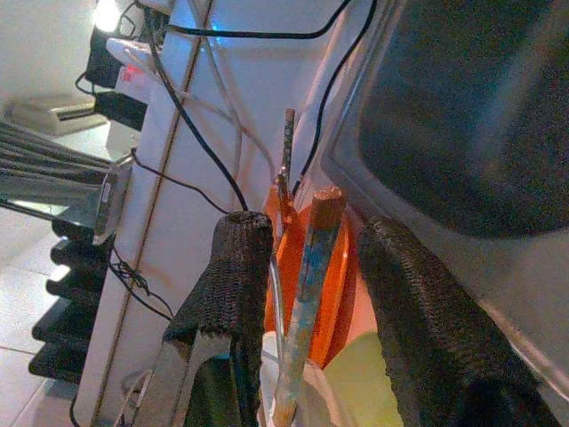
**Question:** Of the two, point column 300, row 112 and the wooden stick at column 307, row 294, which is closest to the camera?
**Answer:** The wooden stick at column 307, row 294.

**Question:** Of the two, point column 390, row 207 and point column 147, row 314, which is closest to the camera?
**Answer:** Point column 390, row 207.

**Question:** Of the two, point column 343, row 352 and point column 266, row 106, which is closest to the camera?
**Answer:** Point column 343, row 352.

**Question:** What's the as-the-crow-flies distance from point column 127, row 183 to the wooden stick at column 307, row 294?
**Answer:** 18.0 inches.

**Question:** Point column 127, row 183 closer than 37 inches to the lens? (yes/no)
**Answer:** Yes.

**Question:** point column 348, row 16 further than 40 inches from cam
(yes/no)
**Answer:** No.

